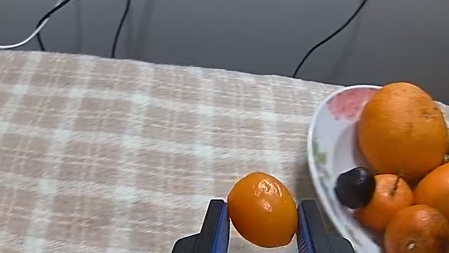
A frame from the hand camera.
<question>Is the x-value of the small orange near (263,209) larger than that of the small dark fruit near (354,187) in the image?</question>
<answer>no</answer>
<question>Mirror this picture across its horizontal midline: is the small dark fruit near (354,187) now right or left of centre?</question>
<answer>right</answer>
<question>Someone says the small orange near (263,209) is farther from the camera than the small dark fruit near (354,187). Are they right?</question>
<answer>no</answer>
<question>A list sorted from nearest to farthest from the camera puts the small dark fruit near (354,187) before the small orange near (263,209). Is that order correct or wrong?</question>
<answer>wrong</answer>
